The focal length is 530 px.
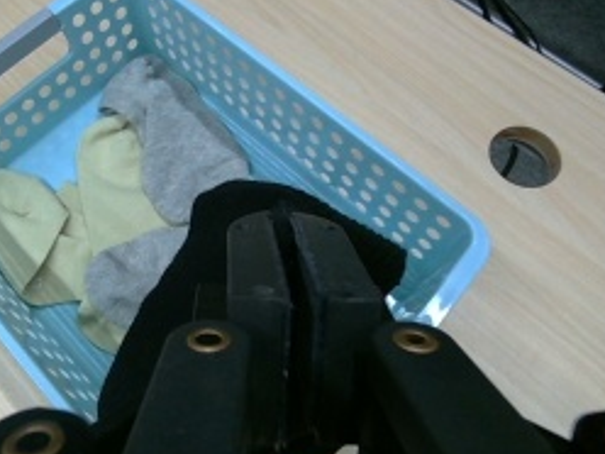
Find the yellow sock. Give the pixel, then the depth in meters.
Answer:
(40, 228), 0.335 meters

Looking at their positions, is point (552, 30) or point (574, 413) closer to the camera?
point (574, 413)

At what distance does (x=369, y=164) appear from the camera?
1.006ft

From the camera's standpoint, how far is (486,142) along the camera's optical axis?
0.397m

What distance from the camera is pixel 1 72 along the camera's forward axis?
312mm

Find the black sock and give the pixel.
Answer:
(201, 299)

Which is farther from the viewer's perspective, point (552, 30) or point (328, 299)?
point (552, 30)

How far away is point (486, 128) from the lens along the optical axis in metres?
0.402

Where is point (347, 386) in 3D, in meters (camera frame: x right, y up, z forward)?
(0.007, -0.024, 0.081)

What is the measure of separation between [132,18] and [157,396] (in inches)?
14.41

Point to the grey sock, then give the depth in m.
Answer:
(171, 162), 0.361 m

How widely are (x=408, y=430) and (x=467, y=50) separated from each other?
0.415m

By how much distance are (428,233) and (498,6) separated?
111.7 cm

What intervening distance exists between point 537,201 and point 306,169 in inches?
6.30

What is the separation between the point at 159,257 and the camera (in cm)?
32.6

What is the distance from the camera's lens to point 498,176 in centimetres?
38.8

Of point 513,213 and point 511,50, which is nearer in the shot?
point 513,213

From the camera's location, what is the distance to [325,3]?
43.8 centimetres

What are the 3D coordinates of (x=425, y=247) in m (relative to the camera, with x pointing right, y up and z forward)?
(0.071, -0.012, 0.324)

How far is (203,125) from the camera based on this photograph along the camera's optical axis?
377 mm
